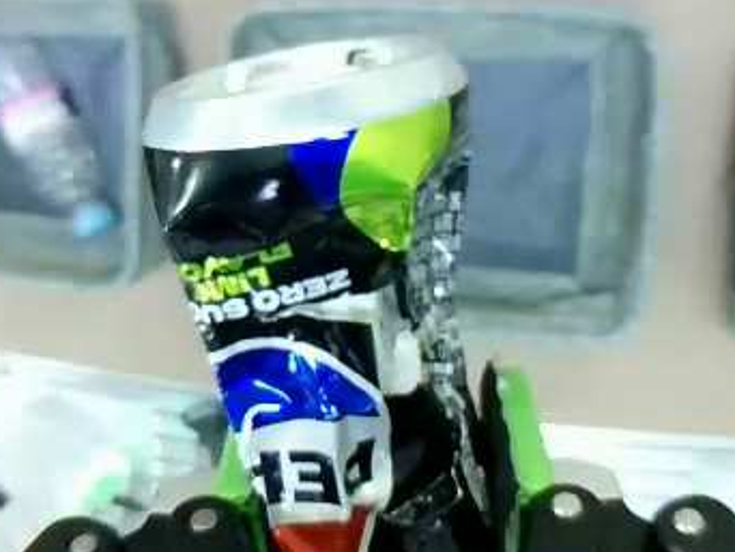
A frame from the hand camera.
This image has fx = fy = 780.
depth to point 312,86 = 9.3 centimeters
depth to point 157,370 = 66.4 centimeters
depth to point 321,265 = 10.0 centimeters
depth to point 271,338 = 10.4 centimeters
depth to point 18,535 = 68.0 centimeters
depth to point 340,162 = 9.5 centimeters
